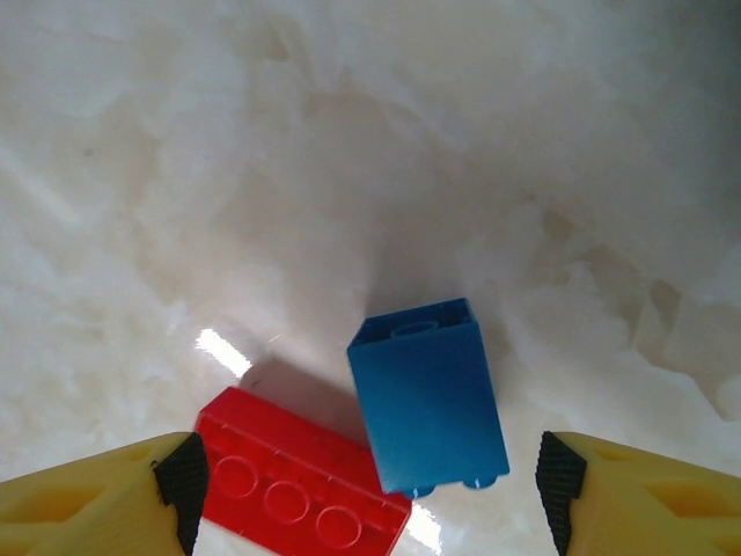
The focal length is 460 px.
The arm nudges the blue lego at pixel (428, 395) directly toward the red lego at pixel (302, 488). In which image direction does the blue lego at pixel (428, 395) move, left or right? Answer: Left
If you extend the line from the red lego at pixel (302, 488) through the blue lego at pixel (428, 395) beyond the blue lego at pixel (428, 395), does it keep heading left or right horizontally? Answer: Right
